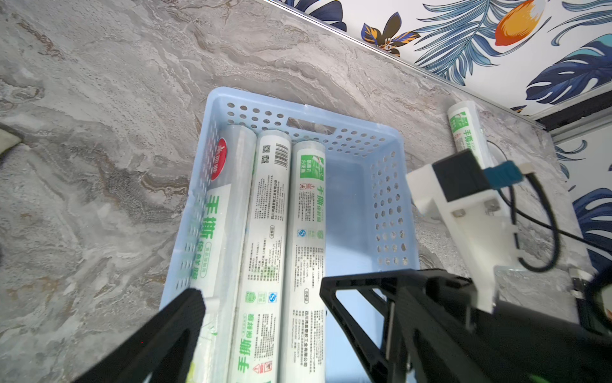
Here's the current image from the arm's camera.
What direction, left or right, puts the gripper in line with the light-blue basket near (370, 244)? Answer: right
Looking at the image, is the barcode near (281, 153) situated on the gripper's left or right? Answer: left
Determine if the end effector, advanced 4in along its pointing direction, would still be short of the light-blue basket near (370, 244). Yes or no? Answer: yes
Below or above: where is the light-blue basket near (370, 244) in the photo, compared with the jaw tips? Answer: above
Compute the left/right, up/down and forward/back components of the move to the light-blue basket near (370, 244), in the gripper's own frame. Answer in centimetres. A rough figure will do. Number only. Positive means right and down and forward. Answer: [10, 13, 18]
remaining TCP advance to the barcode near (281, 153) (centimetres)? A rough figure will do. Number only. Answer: 19
